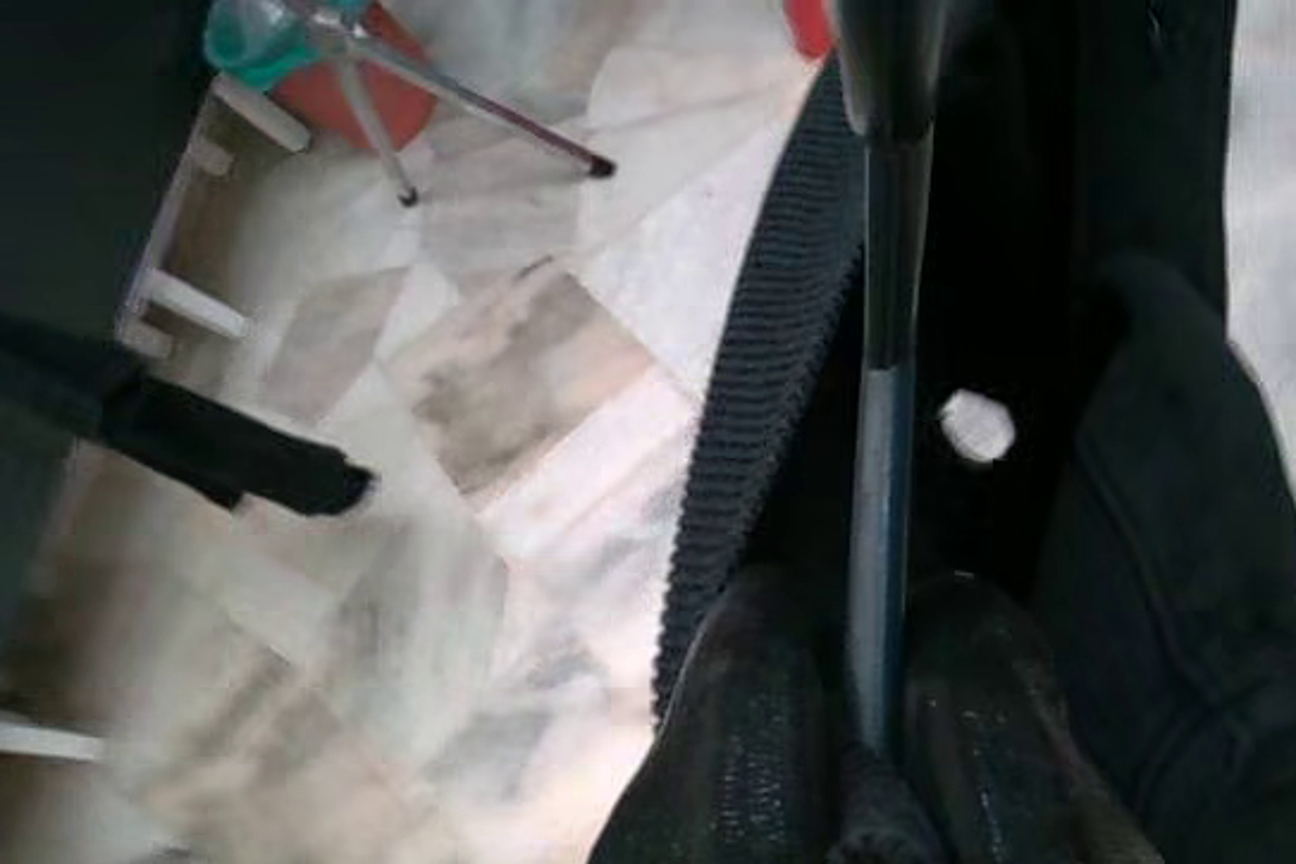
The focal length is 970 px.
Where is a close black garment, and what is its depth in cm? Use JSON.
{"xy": [91, 392], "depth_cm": 93.6}
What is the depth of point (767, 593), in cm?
8.4
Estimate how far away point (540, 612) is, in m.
1.139
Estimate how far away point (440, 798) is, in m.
1.128
